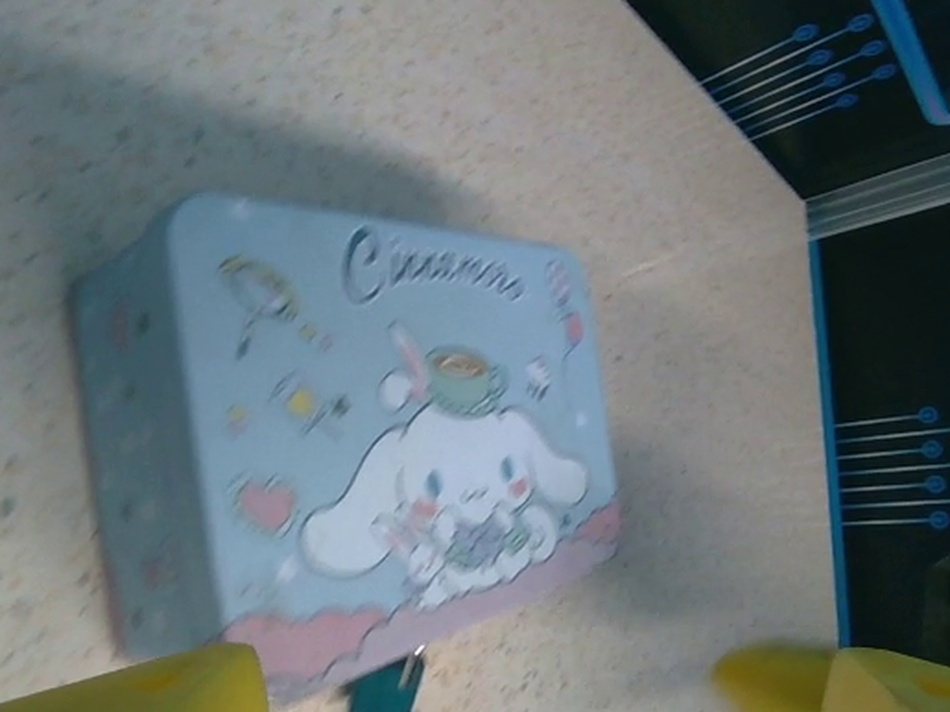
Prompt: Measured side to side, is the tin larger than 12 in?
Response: Nope

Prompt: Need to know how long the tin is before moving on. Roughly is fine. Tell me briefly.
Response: About 7 in.

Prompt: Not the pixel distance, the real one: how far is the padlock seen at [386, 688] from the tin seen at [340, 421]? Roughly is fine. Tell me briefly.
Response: I get 5 in.

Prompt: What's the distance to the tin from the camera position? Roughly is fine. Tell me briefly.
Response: Somewhere near 8 in.

